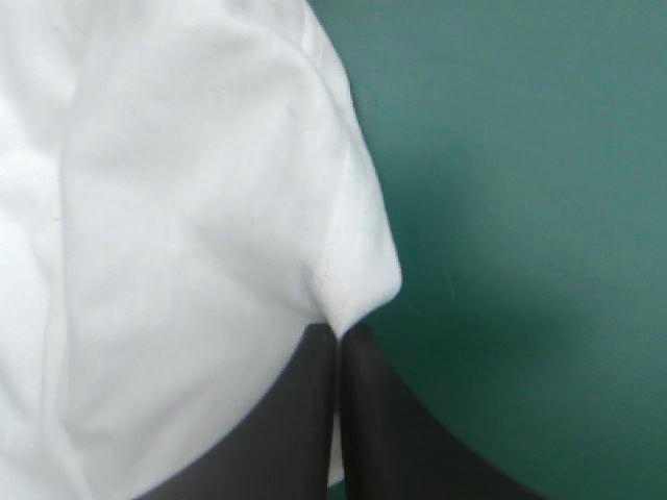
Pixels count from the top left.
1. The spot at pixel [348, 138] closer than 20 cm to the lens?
Yes.
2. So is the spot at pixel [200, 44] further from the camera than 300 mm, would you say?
No.
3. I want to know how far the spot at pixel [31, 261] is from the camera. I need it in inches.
6.7 in.
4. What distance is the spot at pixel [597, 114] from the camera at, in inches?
Maybe 5.6 in.
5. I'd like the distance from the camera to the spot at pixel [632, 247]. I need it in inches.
Roughly 5.7 in.
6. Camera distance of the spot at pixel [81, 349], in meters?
Approximately 0.159 m.
